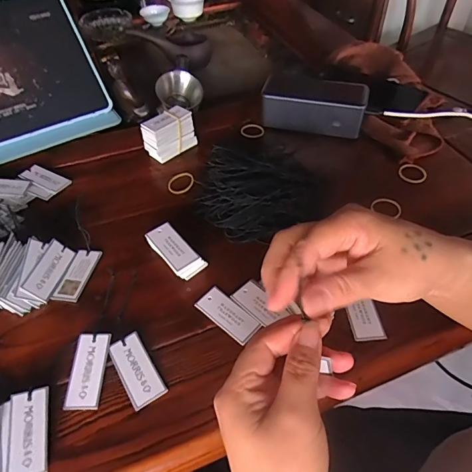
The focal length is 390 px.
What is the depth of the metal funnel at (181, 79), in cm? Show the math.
Edges: (183, 55), (183, 108)
Real size ≈ 8.2 cm
Apparent size = 108 - 55 = 53 px
Distance from the camera = focal length × real size / apparent size = 390 × 8.2 / 53 = 60.3 cm
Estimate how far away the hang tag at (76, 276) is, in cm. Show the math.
Edges: (93, 250), (62, 301)
Real size ≈ 5.6 cm
Apparent size = √((93 - 62)² + (301 - 250)²) = 60 px
Distance from the camera = focal length × real size / apparent size = 390 × 5.6 / 60 = 36.4 cm
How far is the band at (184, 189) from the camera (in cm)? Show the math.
Edges: (167, 183), (194, 183)
Real size ≈ 3.1 cm
Apparent size = 194 - 167 = 27 px
Distance from the camera = focal length × real size / apparent size = 390 × 3.1 / 27 = 44.8 cm
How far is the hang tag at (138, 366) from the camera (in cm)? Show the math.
Edges: (118, 340), (151, 402)
Real size ≈ 5.6 cm
Apparent size = √((151 - 118)² + (402 - 340)²) = 70 px
Distance from the camera = focal length × real size / apparent size = 390 × 5.6 / 70 = 31.2 cm
